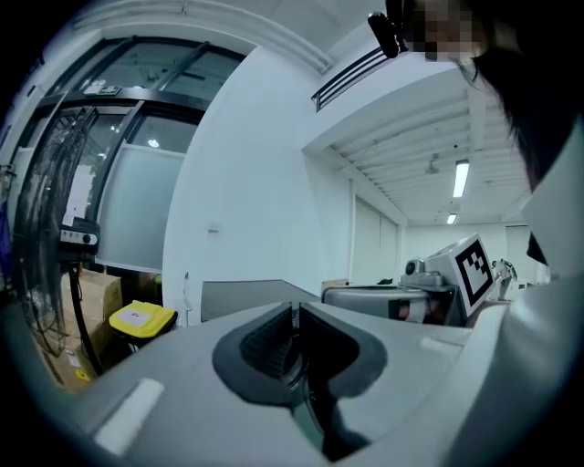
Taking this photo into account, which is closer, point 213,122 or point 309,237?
point 213,122

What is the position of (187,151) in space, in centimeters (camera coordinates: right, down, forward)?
(-90.2, -70.8, 88.2)

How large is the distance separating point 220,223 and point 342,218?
1.717 metres

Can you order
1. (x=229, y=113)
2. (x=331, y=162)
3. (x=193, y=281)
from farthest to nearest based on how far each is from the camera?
1. (x=331, y=162)
2. (x=229, y=113)
3. (x=193, y=281)

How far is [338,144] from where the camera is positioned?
1.747 metres

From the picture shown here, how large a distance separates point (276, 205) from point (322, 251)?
0.860 metres

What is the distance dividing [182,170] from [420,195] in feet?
14.525

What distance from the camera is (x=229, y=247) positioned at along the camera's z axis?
3.679 feet

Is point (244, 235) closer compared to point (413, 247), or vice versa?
point (244, 235)

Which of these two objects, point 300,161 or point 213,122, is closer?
point 213,122

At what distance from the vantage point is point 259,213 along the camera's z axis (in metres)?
1.288

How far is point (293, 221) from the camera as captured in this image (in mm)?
1519

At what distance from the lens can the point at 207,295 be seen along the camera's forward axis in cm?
57.6

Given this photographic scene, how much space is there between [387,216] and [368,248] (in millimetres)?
1756

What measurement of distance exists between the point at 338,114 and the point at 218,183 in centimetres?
137.4

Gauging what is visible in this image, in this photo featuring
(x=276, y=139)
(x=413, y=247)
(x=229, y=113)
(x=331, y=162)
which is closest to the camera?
(x=229, y=113)

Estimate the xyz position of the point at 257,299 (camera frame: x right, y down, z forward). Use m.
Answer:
(-0.183, 0.324, 0.642)

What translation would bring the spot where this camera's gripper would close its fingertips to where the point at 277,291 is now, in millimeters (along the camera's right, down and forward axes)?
(-108, 291, 693)

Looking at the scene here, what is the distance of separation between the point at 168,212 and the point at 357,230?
2.923 meters

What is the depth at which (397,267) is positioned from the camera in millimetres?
4350

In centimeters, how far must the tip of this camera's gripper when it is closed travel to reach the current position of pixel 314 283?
170.5

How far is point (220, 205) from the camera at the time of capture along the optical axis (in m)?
1.076

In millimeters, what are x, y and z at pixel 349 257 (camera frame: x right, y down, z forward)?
(911, 366, 2142)

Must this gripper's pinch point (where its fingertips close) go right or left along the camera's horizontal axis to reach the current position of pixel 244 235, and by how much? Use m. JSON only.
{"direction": "left", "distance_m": 0.461}

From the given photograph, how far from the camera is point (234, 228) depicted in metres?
1.151

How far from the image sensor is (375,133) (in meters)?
1.391

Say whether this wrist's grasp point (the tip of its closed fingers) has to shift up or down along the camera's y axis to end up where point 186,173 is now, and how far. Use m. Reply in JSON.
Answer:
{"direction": "up", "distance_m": 0.555}
